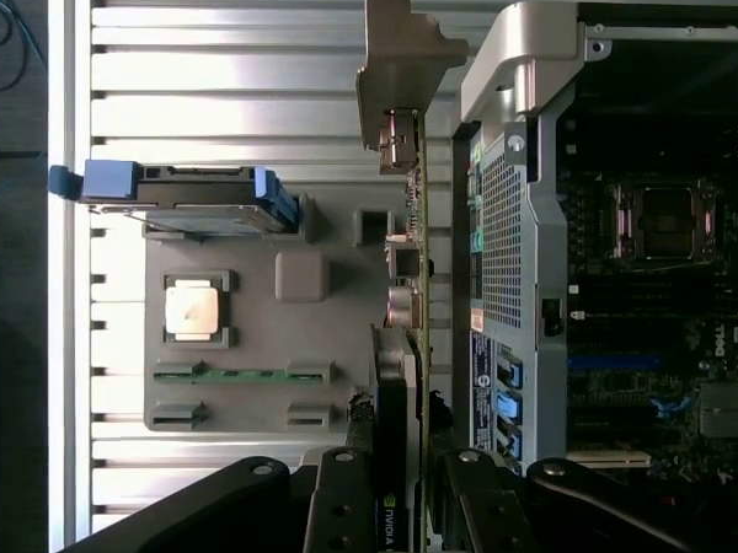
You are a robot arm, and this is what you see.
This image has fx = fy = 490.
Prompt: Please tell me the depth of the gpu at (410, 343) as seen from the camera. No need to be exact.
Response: 15 cm

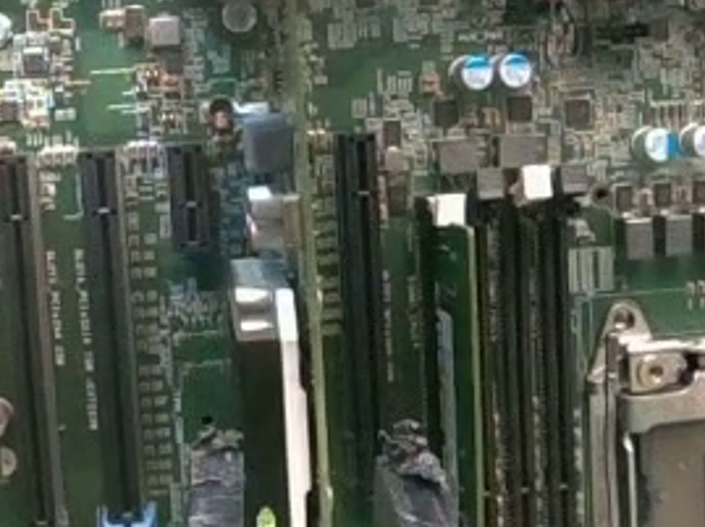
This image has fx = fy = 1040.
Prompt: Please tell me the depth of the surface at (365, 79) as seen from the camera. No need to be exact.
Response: 25 cm

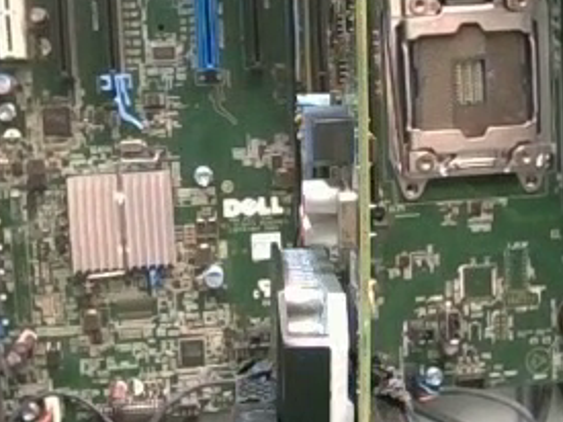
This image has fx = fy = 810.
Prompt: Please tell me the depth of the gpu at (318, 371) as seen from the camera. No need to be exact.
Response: 12 cm

